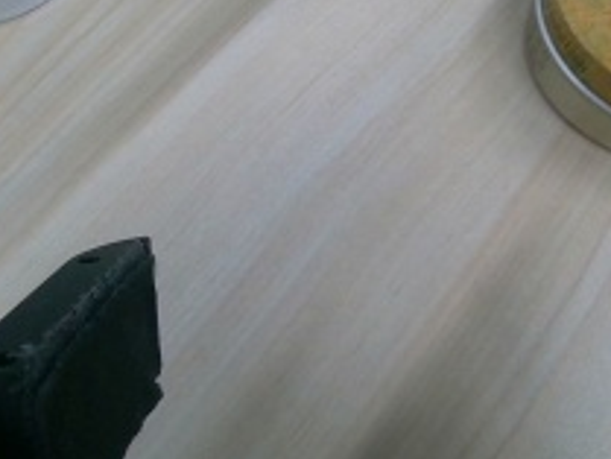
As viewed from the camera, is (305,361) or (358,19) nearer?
(305,361)

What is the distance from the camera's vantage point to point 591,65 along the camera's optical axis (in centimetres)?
13.7

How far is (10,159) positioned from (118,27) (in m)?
0.04

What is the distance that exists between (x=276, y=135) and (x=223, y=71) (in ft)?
0.08

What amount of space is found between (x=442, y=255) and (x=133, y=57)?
94 mm

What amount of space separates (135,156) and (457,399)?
0.308ft

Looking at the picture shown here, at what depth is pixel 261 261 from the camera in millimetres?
146

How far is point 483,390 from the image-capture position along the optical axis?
0.13 m

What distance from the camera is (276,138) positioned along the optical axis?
157mm

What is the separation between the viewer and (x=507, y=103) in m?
0.16

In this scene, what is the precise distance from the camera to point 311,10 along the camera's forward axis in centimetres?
17.1

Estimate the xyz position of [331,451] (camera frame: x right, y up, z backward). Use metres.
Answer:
(0.006, -0.046, -0.131)

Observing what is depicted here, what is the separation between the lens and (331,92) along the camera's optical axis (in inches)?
6.37

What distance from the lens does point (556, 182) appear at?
15.1 cm

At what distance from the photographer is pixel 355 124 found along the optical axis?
15.8 cm

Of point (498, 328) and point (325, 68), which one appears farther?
point (325, 68)

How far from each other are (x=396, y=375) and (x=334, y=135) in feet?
0.20

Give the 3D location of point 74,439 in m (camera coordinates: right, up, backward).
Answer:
(-0.025, -0.023, -0.072)

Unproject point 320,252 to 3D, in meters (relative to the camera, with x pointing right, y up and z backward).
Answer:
(0.004, -0.005, -0.146)

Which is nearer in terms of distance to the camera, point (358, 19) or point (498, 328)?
point (498, 328)
